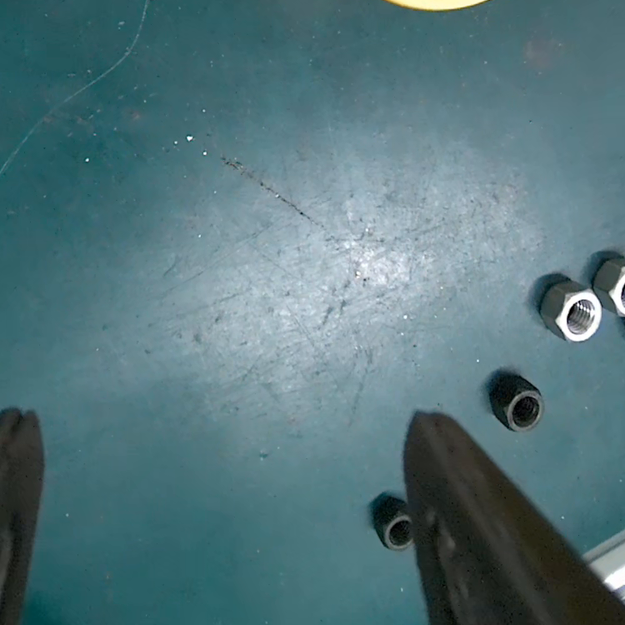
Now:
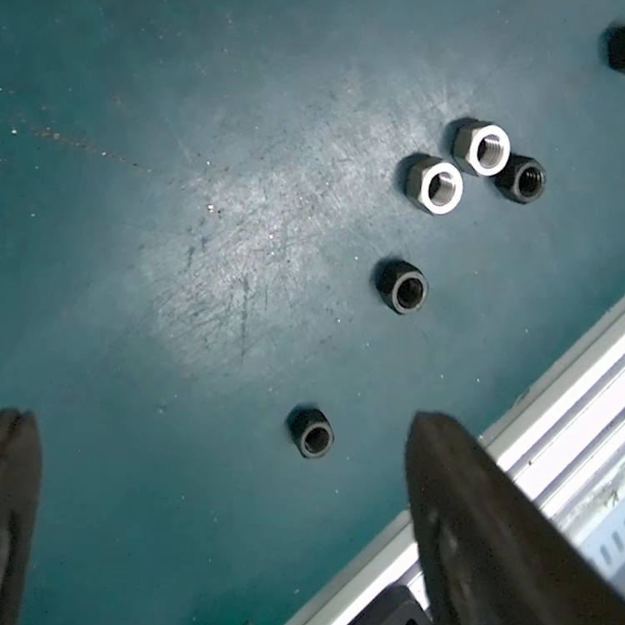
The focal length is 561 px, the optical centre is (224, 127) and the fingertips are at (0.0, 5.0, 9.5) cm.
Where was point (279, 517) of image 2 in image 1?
[342, 599]
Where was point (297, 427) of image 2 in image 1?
[382, 513]
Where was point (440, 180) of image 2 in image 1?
[579, 307]
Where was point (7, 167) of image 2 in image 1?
[189, 185]
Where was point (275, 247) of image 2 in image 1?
[406, 328]
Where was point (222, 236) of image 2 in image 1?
[361, 304]
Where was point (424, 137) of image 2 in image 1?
[569, 260]
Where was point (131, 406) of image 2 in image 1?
[235, 445]
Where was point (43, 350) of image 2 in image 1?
[171, 367]
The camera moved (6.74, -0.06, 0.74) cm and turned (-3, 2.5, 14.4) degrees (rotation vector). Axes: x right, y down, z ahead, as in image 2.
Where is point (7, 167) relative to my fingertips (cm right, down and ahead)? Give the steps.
In image 1: (189, 185)
Lens distortion: small
Corrected for the turn = (189, 185) rotated by (3, -2.5, -14.4) degrees = (177, 166)
Disparity in x = 177 − 7 = 170 px
Pixels from centre = 177 − 224 = -47 px
Depth = (focal length × move right − pixels from centre × move ahead) ÷ disparity = (561 × 6.74 − (-47) × 0.74) ÷ 170 = (3781.14 − (-34.78)) ÷ 170 = 3815.92 ÷ 170 = 22.4 cm
Right of the camera = (x − centre x) × depth ÷ focal length = (7 − 224) × 22.4 ÷ 561 = -8.7 cm
Down from the camera = (y − centre y) × depth ÷ focal length = (167 − 127) × 22.4 ÷ 561 = 1.6 cm
From the fingertips = (right, down, depth) − fingertips = (-8.7, 1.6, 22.4) − (0.0, 5.0, 9.5) = (-8.7, -3.4, 12.9) cm
Between the fingers? no
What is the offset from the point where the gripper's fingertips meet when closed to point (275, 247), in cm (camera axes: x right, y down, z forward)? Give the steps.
In image 1: (406, 328)
Lens distortion: small
Corrected for the turn = (406, 328) rotated by (3, -2.5, -14.4) degrees = (416, 246)
Disparity in x = 416 − 275 = 141 px
Pixels from centre = 416 − 224 = 192 px
Depth = (focal length × move right − pixels from centre × move ahead) ÷ disparity = (561 × 6.74 − 192 × 0.74) ÷ 141 = (3781.14 − 142.08) ÷ 141 = 3639.06 ÷ 141 = 25.8 cm
Right of the camera ≈ 2.3 cm
Down from the camera ≈ 5.1 cm
From the fingertips = (right, down, depth) − fingertips = (2.3, 5.1, 25.8) − (0.0, 5.0, 9.5) = (2.3, 0.1, 16.3) cm
Between the fingers? no
